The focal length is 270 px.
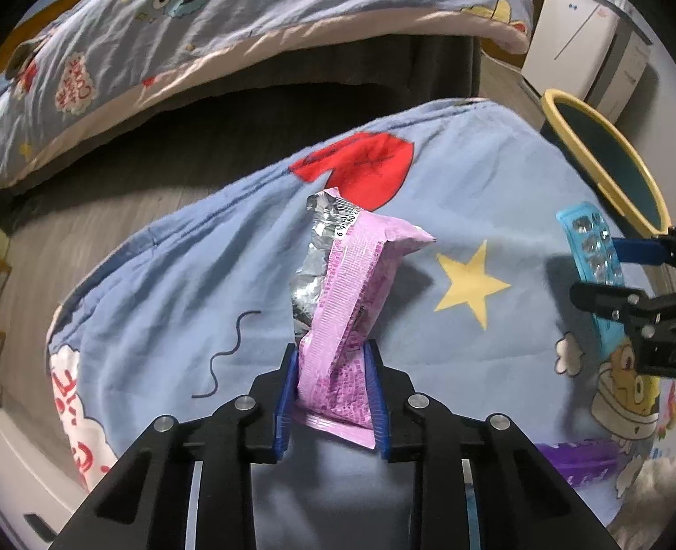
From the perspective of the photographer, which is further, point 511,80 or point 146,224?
point 511,80

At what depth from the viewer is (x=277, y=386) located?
82 millimetres

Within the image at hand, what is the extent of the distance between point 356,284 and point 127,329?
0.138 metres

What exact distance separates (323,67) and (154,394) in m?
0.465

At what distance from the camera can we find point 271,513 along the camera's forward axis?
0.097 m

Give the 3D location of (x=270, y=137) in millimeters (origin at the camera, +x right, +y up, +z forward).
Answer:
(-146, 300, 530)

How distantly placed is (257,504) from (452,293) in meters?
0.158

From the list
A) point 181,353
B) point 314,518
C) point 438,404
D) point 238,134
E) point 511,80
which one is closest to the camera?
point 438,404

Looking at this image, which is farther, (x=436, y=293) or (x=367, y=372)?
(x=436, y=293)

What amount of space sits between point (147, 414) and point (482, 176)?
274mm

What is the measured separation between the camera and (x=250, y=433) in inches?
2.47

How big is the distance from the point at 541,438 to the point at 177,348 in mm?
220

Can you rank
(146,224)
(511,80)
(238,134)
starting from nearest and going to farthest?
(146,224) < (238,134) < (511,80)

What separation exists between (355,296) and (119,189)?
0.720 m

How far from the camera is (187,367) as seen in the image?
125 millimetres

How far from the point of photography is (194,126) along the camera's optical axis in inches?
22.30

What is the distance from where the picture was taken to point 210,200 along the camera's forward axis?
161 millimetres

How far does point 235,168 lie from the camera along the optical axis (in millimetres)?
496

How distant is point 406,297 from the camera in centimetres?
14.5

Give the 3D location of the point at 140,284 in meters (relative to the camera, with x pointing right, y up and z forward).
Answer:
(-0.118, -0.005, 0.133)

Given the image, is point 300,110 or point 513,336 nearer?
point 513,336

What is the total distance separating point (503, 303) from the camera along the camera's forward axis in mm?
143

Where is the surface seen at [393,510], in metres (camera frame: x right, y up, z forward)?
(0.029, -0.119, 0.099)
